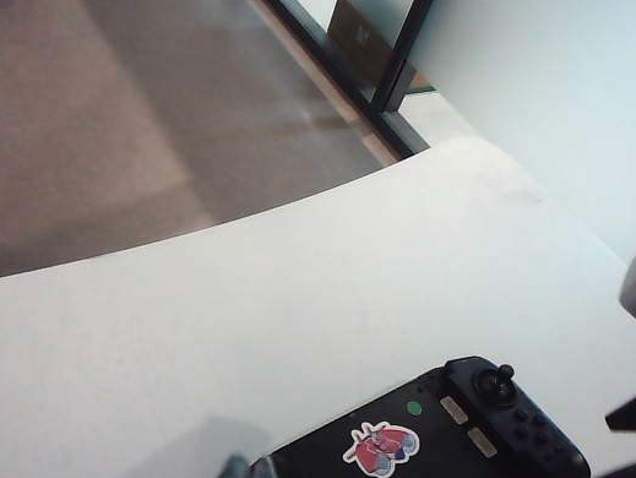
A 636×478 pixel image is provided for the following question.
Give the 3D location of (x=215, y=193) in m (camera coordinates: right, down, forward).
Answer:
(-0.294, -0.131, 1.582)

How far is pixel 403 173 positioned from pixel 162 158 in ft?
3.83

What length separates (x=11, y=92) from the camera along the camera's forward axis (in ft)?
5.25

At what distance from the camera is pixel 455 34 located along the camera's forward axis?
1.49 metres

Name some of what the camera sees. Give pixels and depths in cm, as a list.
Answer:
- controller (427, 452): 34.8 cm

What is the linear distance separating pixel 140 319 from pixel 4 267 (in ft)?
3.47

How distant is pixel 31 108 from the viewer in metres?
1.58

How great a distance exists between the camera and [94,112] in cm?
164.9

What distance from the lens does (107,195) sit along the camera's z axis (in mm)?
1471

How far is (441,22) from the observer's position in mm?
1523

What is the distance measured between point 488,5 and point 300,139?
2.276 feet

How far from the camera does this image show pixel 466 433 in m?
0.36

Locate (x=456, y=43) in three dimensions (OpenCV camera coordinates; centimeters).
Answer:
(36.2, -51.2, 149.4)

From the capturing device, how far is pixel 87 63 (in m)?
1.77

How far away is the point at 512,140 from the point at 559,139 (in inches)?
5.35

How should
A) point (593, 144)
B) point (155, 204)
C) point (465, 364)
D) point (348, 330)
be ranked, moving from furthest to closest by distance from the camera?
1. point (155, 204)
2. point (593, 144)
3. point (348, 330)
4. point (465, 364)

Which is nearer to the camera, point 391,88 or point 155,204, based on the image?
point 155,204

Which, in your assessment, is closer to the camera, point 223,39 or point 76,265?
point 76,265
